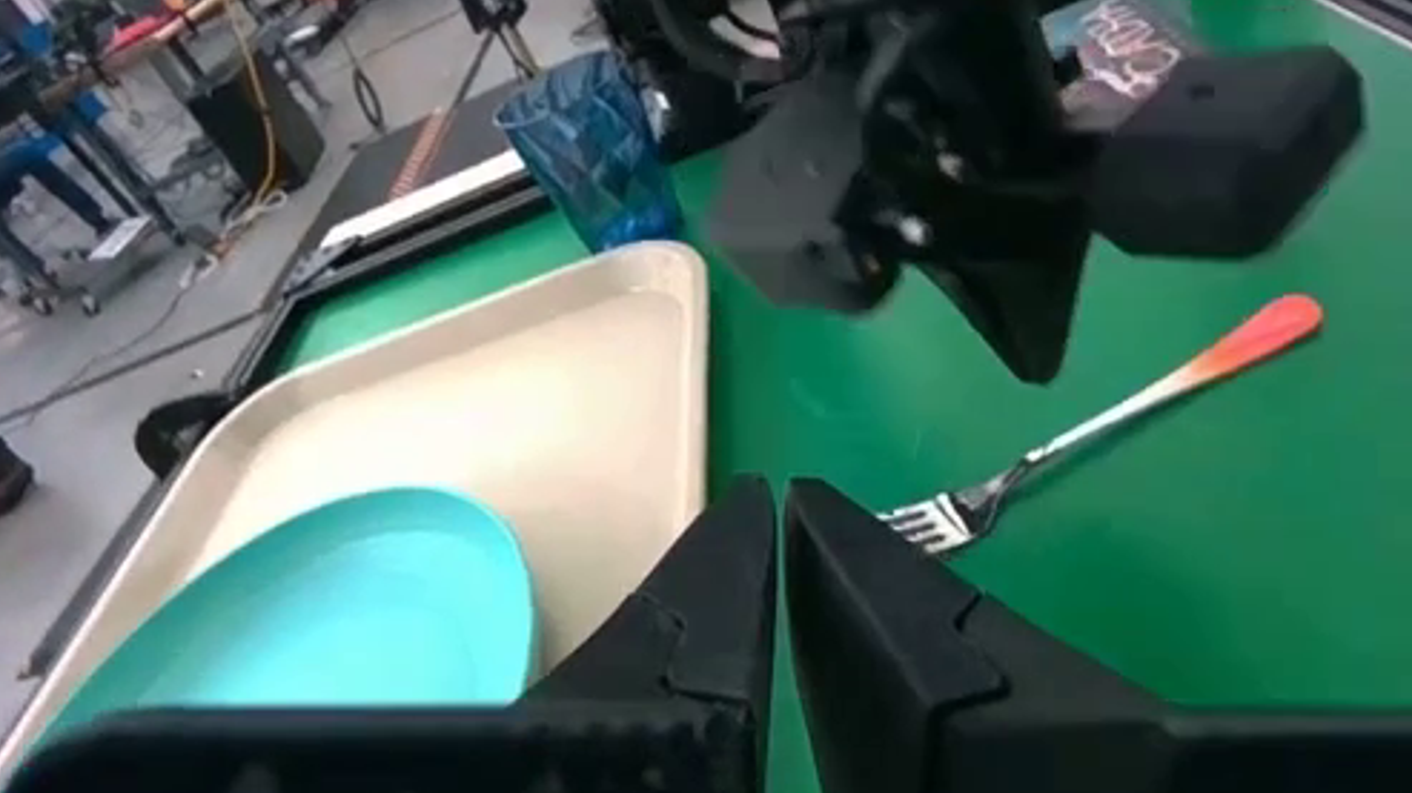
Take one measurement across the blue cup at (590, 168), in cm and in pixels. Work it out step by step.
Physical span: about 7.4 cm
Edges: (551, 196), (649, 127)
Apparent span = sqrt((649 - 551)^2 + (196 - 127)^2) = 120 px
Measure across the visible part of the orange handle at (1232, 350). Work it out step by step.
Physical span: about 5.7 cm
Edges: (1183, 378), (1316, 304)
Apparent span = sqrt((1316 - 1183)^2 + (378 - 304)^2) = 152 px
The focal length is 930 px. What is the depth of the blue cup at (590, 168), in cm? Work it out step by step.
Depth = focal length * physical span / apparent span = 930 * 7.4 / 120 = 57.4 cm
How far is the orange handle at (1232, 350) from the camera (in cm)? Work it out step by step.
Depth = focal length * physical span / apparent span = 930 * 5.7 / 152 = 34.9 cm
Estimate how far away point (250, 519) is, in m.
0.543
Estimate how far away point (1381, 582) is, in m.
0.264
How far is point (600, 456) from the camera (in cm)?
45.3
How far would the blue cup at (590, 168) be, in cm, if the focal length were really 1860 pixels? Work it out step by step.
Depth = focal length * physical span / apparent span = 1860 * 7.4 / 120 = 114.7 cm
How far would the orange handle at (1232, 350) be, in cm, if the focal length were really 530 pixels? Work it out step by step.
Depth = focal length * physical span / apparent span = 530 * 5.7 / 152 = 19.9 cm
